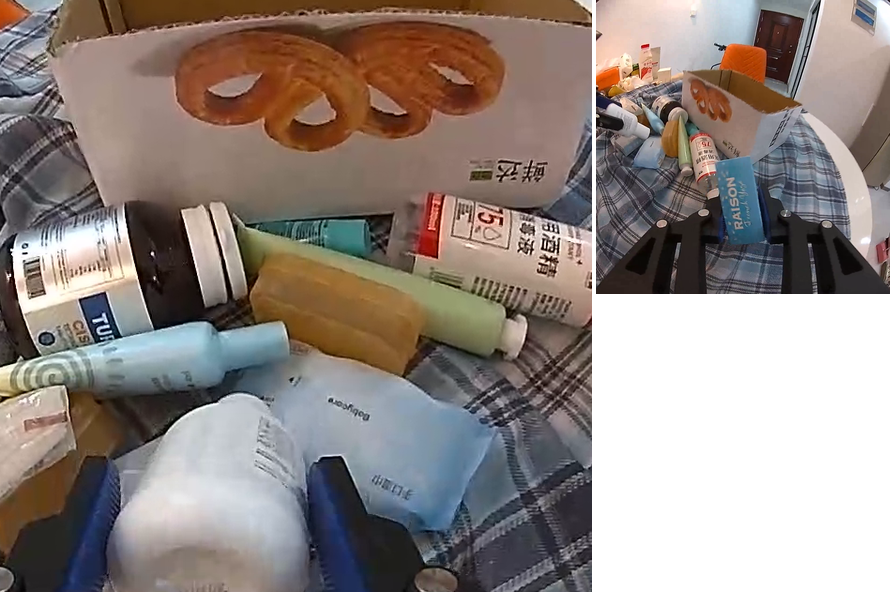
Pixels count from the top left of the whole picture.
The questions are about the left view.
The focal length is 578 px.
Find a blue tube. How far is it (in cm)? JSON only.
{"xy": [139, 365], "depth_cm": 18.2}
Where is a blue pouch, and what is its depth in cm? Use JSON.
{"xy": [383, 450], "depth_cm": 17.0}
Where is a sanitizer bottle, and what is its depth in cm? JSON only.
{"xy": [523, 262], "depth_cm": 18.8}
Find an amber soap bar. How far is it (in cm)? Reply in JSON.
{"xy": [336, 309], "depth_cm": 18.9}
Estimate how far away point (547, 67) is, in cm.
17.1
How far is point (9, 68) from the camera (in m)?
0.375
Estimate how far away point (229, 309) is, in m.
0.217
